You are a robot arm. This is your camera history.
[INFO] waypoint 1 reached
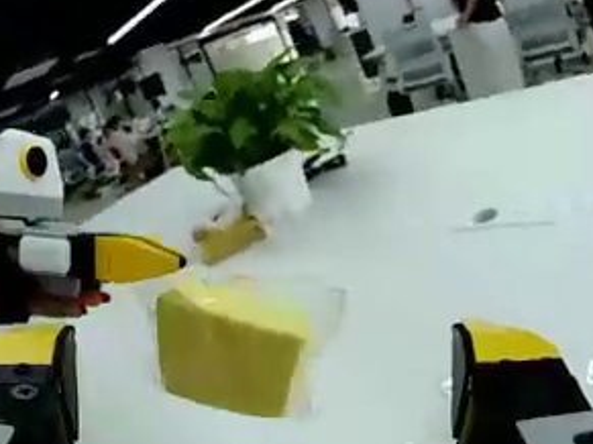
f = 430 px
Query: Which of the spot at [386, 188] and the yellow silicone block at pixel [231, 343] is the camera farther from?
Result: spot at [386, 188]
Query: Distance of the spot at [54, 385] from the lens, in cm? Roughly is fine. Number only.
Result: 8
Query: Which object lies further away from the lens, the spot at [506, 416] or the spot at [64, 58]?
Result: spot at [64, 58]
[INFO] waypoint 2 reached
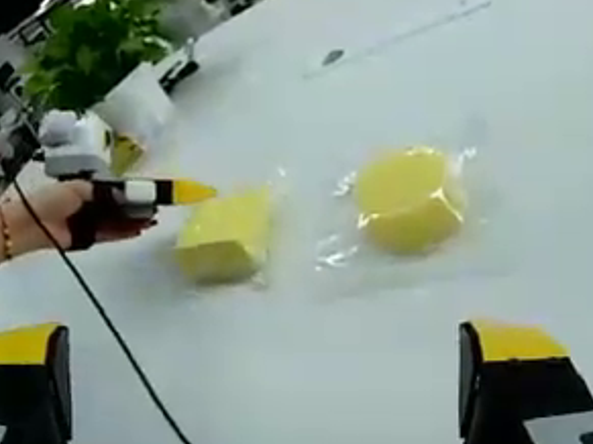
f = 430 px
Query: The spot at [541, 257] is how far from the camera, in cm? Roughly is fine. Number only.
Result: 24
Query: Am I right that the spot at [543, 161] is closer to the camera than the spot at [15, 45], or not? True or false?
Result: True.
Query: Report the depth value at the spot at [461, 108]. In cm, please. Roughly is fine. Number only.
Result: 37
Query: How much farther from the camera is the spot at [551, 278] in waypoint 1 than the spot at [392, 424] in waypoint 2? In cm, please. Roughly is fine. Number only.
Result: 17
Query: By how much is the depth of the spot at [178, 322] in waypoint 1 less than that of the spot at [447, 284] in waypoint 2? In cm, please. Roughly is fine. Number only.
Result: 4
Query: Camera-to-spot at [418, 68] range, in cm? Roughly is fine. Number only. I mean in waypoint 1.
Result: 347
